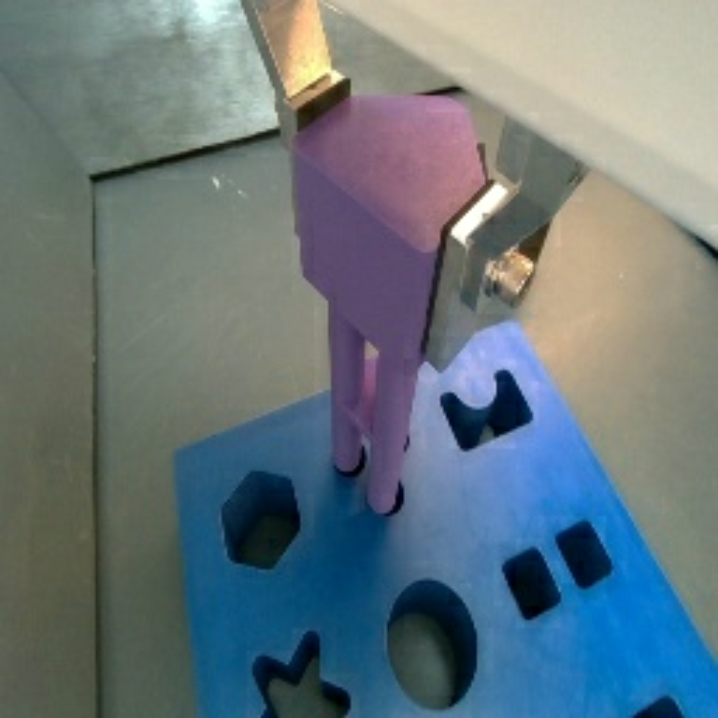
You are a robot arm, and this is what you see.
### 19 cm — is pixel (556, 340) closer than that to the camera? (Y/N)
N

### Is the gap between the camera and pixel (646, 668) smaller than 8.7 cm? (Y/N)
N

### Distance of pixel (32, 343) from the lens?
29.0 cm

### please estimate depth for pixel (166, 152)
44.7 cm

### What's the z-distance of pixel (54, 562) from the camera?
24.1 cm

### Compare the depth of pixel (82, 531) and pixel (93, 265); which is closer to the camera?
pixel (82, 531)

